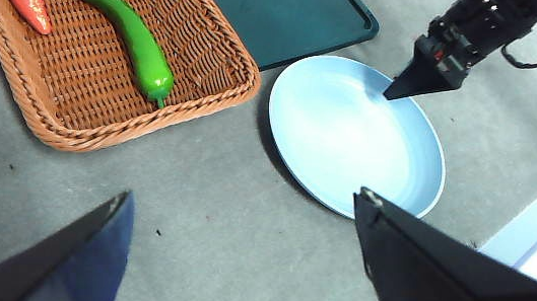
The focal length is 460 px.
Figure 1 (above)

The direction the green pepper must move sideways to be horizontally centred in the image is right.
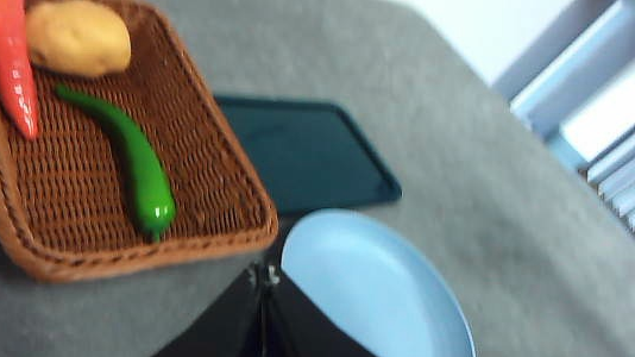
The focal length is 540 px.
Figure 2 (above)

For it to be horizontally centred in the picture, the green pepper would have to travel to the right.
